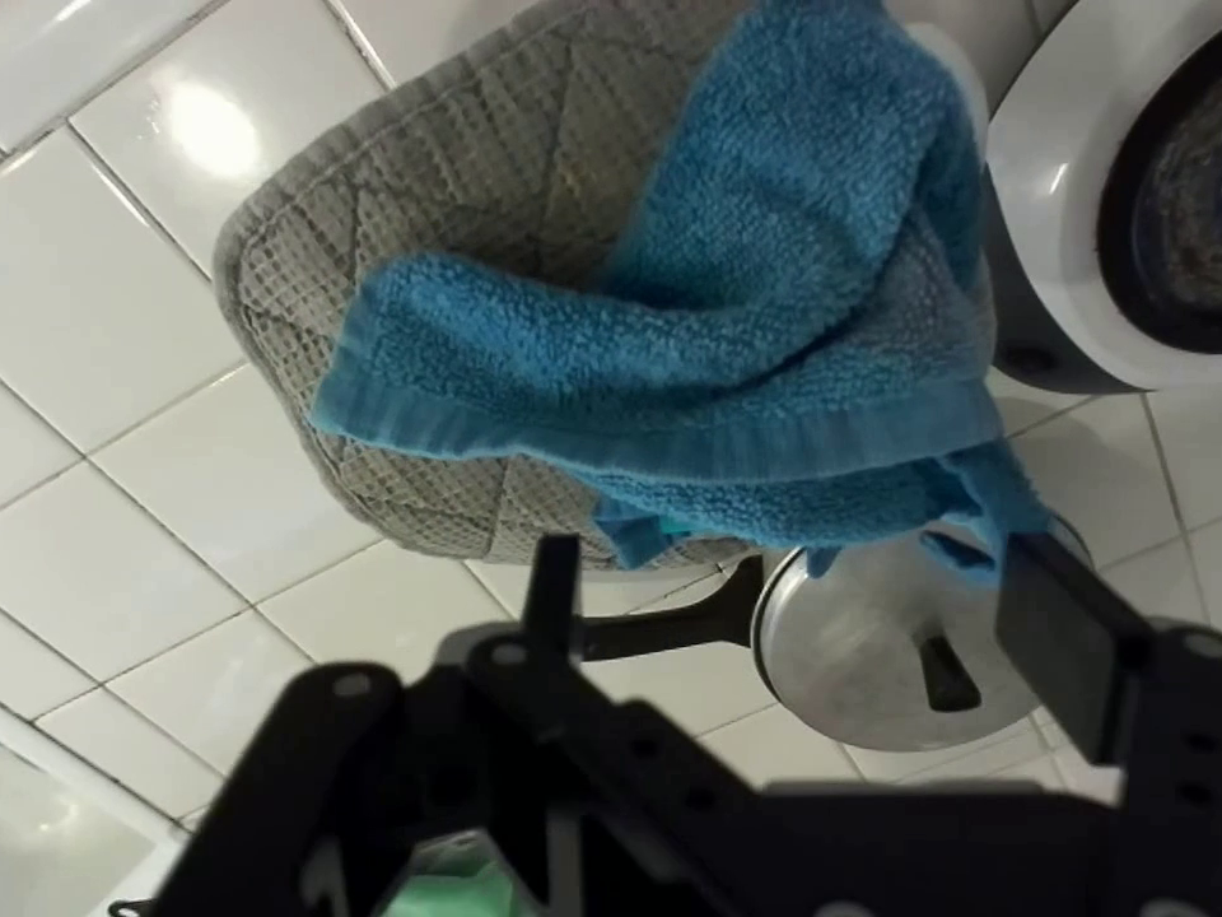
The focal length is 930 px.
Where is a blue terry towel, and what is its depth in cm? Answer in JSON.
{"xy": [747, 386], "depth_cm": 21.3}
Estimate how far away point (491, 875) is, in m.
0.601
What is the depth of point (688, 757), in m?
0.092
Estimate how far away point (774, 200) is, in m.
0.203
